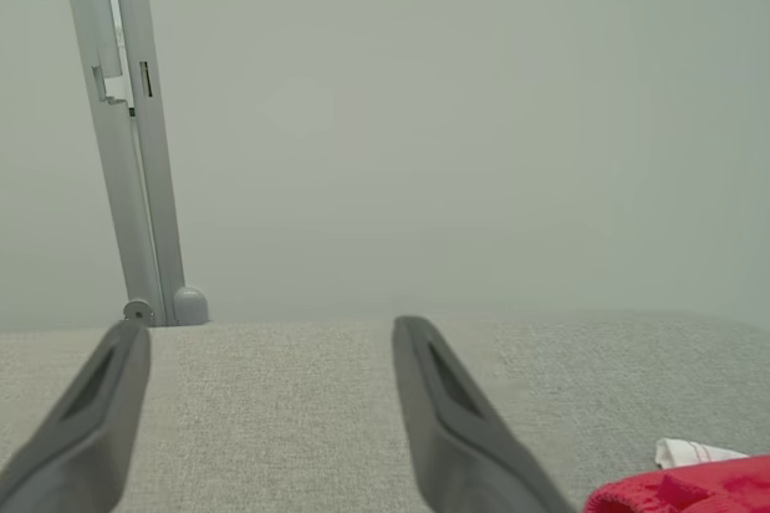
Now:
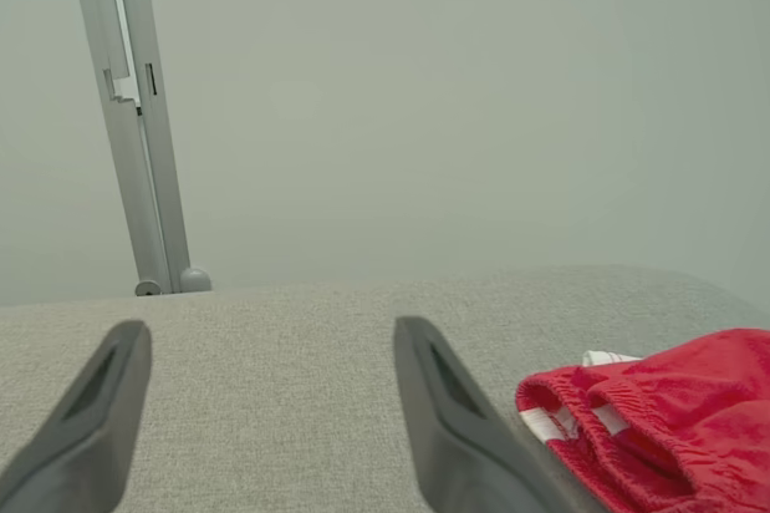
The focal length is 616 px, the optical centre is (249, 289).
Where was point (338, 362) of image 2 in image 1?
[351, 438]
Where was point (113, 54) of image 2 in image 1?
[105, 51]
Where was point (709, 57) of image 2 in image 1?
[769, 74]
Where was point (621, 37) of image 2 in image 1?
[672, 49]
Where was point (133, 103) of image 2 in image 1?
[126, 105]
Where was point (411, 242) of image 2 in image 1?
[428, 267]
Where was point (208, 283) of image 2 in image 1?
[203, 304]
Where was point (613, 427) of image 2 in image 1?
out of view
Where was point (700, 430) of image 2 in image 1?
out of view
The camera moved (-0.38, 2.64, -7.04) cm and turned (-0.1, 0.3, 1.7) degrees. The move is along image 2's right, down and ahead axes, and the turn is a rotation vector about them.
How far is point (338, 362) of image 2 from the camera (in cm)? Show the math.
Same point in image 1: (351, 438)
Lens distortion: small
Corrected for the turn = (351, 438) rotated by (0.1, -0.3, -1.7) degrees = (352, 434)
Disparity in y = 434 - 362 = 72 px
Pixels from centre = 434 - 289 = 145 px
Depth = (focal length * move down - pixels from centre * move ahead) / disparity = (616 * 2.64 - 145 * (-7.04)) / 72 = (1626.24 - (-1020.8)) / 72 = 2647.04 / 72 = 36.8 cm
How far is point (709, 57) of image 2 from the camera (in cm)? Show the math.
Same point in image 1: (769, 74)
Lens distortion: too large to triangulate
Estimated depth ~ 66.0 cm
